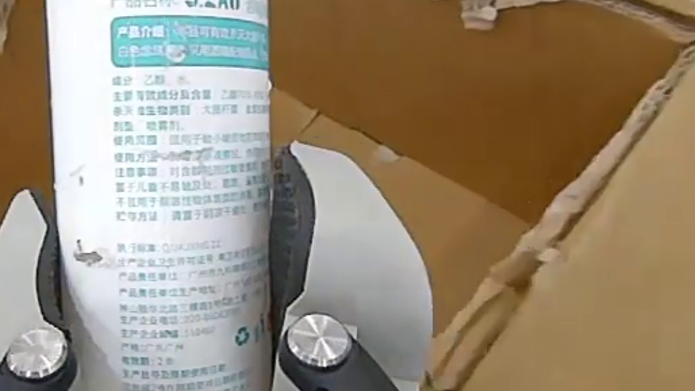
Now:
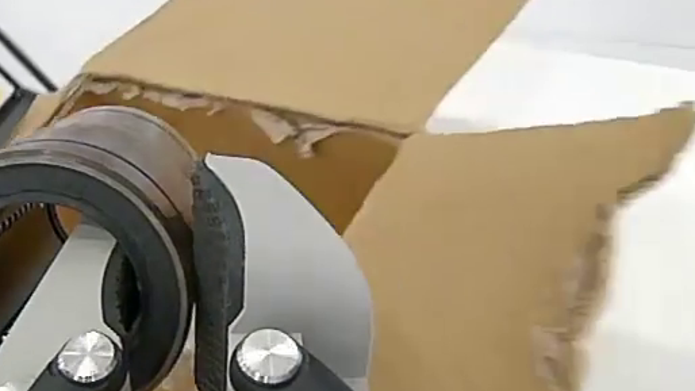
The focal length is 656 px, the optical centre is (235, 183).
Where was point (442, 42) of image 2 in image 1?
out of view
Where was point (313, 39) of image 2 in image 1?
out of view
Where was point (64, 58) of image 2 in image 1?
out of view
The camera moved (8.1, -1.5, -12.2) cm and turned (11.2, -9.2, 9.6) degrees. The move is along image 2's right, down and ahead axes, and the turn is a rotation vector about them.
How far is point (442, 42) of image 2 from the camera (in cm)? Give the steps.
Same point in image 1: out of view, so can't triangulate
Depth: about 31.0 cm
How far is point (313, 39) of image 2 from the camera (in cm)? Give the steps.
Same point in image 1: out of view, so can't triangulate
Depth: about 36.5 cm
